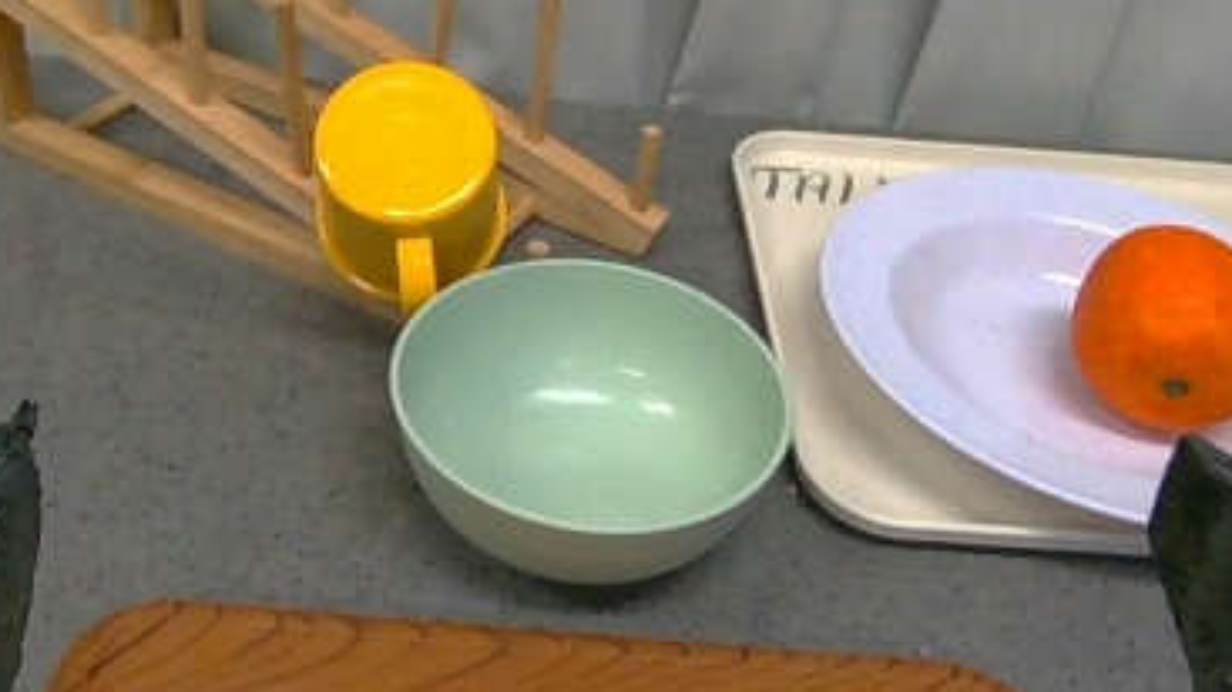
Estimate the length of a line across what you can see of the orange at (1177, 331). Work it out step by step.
Actual size: about 7.8 cm
Edges: (1147, 423), (1209, 235)
Size in pixels = sqrt((1209 - 1147)^2 + (423 - 235)^2) = 198 px
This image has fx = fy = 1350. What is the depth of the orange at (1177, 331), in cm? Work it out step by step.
Distance from the camera = focal length * actual size / size in pixels = 1350 * 7.8 / 198 = 53.2 cm
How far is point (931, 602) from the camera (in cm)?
46.5
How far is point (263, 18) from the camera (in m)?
0.712
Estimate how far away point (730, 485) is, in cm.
45.8
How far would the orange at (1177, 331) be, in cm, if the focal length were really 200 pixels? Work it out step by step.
Distance from the camera = focal length * actual size / size in pixels = 200 * 7.8 / 198 = 7.9 cm
